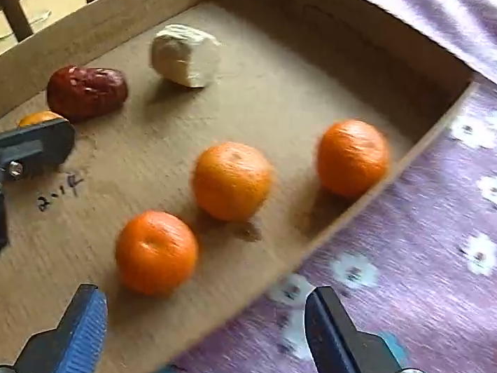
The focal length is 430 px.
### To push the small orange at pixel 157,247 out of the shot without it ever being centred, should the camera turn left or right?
right

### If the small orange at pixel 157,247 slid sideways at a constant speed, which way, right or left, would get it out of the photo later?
right

